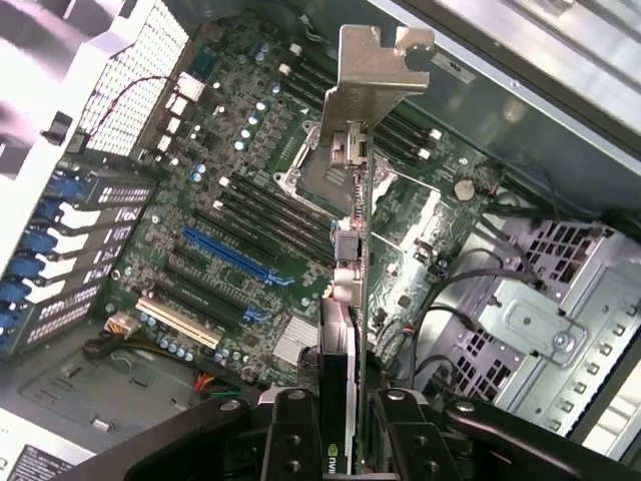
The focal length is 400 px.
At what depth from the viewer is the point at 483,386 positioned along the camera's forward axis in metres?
0.351

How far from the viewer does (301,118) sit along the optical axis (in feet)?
1.208

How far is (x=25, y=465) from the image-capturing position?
250mm

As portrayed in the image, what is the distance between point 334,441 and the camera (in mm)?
125

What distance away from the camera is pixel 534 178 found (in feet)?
1.209

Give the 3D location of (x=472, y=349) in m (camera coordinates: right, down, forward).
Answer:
(0.154, 0.105, 0.396)

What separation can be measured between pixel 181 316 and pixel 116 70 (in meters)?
0.225

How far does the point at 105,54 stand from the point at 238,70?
0.162 metres

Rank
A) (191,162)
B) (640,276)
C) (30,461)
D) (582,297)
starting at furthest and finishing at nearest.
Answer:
(191,162) > (582,297) > (640,276) > (30,461)

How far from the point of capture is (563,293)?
0.317 metres

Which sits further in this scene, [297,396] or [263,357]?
[263,357]

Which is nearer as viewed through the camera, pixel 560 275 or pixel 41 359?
pixel 41 359

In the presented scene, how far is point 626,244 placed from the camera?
1.016ft

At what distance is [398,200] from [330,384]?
276 mm

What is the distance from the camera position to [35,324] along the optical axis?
0.288 metres

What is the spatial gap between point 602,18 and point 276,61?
1.051 ft

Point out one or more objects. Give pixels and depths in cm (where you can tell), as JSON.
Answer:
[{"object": "gpu", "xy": [363, 111]}, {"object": "green motherboard", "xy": [251, 150], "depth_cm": 37.0}]

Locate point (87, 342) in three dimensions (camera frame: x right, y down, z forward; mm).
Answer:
(-200, 84, 336)
